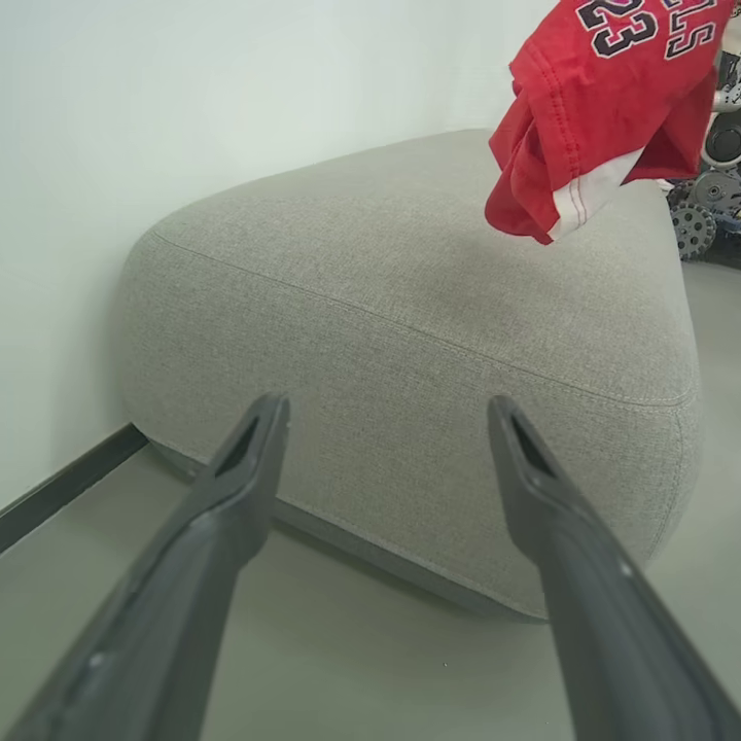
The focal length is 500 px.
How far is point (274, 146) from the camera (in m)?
0.64
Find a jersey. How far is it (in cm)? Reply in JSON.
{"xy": [596, 112], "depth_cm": 25.1}
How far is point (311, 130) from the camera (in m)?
0.69
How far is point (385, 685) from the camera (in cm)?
47.5
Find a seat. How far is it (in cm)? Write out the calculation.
Position in the image: (421, 287)
Edge pixels: (128, 254), (699, 441)
Size in the image = √((699 − 128)² + (441 − 254)²) = 601 px
Real size ≈ 51.5 cm
Distance = focal length × real size ÷ size in the image = 500 × 51.5 ÷ 601 = 42.8 cm
